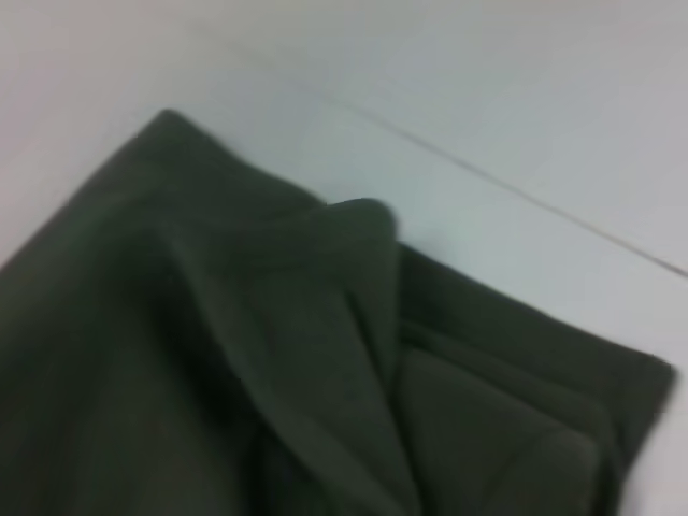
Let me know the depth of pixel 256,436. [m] 0.257
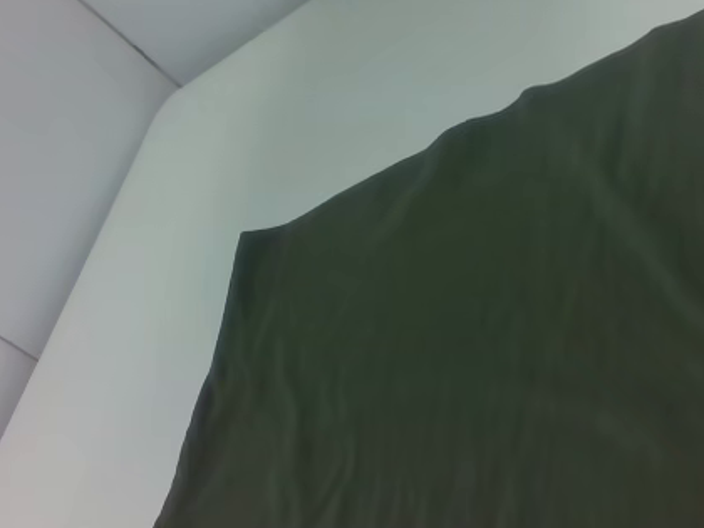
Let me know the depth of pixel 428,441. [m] 0.507
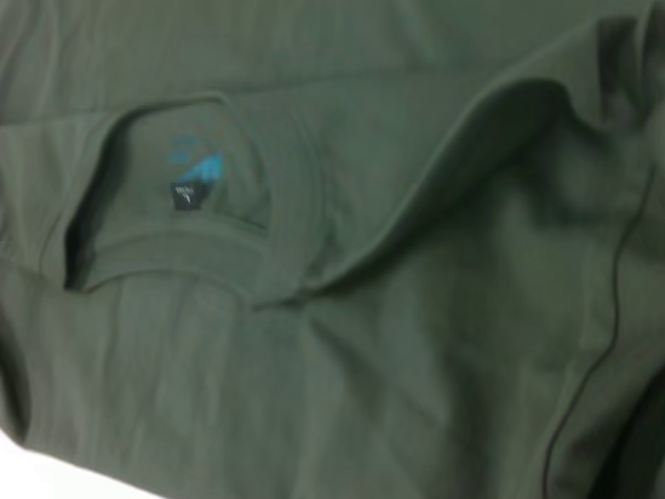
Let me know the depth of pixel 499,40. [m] 0.275
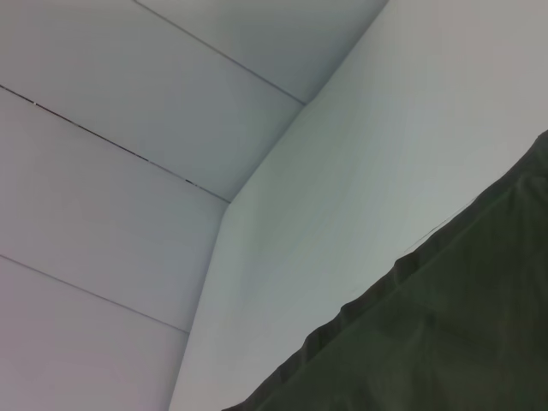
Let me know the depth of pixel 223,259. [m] 1.135
